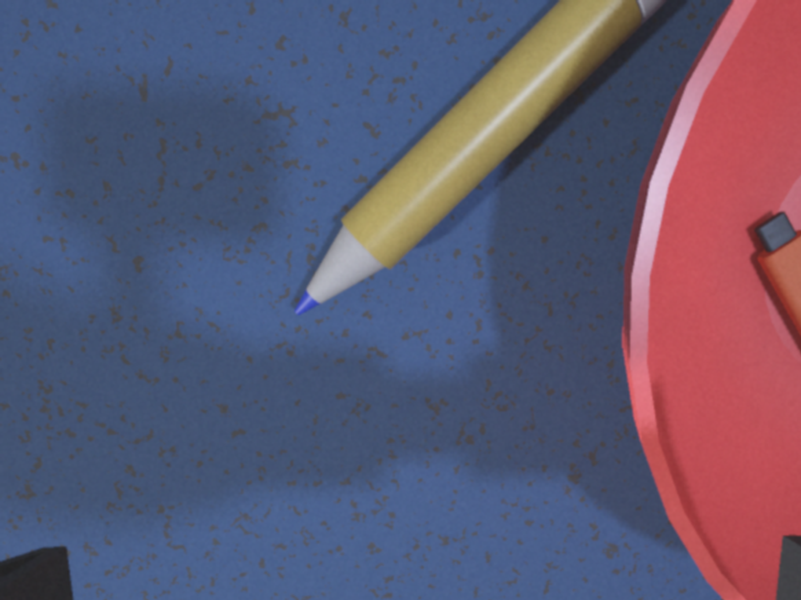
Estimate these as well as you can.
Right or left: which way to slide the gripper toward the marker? right
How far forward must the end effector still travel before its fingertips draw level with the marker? about 6.1 cm
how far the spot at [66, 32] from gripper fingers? about 14.7 cm
